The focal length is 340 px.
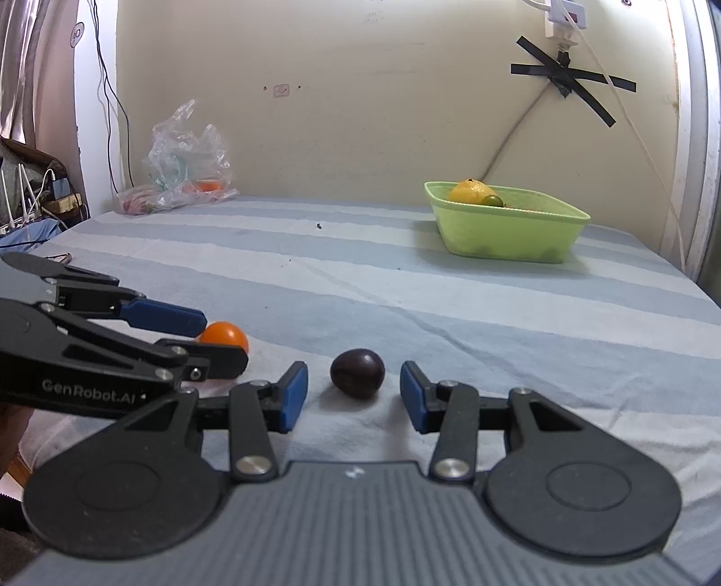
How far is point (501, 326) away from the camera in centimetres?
20.7

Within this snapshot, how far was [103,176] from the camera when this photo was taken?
2.291 feet

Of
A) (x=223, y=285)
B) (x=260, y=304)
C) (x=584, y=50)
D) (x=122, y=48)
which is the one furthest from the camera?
(x=122, y=48)

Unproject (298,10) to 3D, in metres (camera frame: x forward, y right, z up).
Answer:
(0.457, -0.103, 0.519)

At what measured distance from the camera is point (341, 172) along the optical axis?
23.17 inches

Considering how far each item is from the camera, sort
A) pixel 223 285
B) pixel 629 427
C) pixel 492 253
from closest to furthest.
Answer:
pixel 629 427, pixel 223 285, pixel 492 253

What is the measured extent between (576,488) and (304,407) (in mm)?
132

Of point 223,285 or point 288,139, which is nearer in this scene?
point 223,285

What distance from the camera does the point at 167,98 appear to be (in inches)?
24.33

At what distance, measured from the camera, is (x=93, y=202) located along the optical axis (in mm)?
693

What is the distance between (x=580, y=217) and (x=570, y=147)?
27.1 cm

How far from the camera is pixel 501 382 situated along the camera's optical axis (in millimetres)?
162

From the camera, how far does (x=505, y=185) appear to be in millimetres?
501

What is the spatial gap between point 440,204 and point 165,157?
593 millimetres

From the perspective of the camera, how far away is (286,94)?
21.56 inches

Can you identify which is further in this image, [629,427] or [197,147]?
[197,147]

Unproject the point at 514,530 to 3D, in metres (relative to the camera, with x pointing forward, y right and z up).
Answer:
(0.038, 0.025, -0.037)

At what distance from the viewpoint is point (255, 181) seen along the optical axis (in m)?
0.652

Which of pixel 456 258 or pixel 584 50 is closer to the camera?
pixel 456 258

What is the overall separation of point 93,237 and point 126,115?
1.583ft

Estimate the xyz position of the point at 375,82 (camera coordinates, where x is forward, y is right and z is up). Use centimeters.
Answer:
(49.1, 3.6, 35.2)

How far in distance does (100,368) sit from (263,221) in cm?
38.8

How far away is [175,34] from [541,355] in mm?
907
